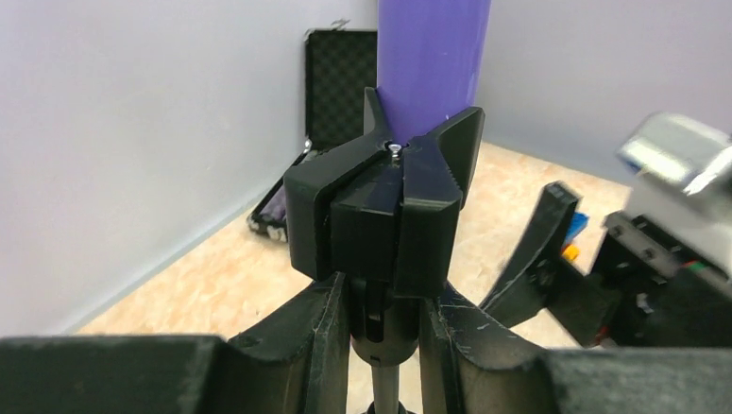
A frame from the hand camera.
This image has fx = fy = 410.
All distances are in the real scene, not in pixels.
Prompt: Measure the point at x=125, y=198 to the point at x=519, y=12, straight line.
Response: Roughly 69.5cm in a straight line.

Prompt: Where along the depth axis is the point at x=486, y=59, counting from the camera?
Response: Roughly 77.7cm.

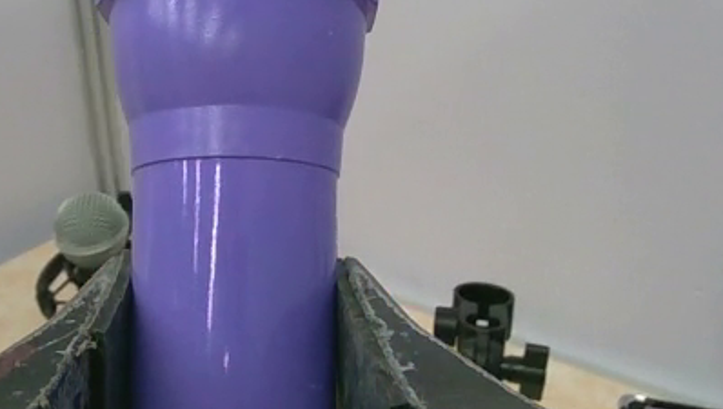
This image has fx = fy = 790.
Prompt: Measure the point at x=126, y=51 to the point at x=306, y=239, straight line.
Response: Roughly 4.3cm in a straight line.

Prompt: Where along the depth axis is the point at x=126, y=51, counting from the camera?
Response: Roughly 12.5cm.

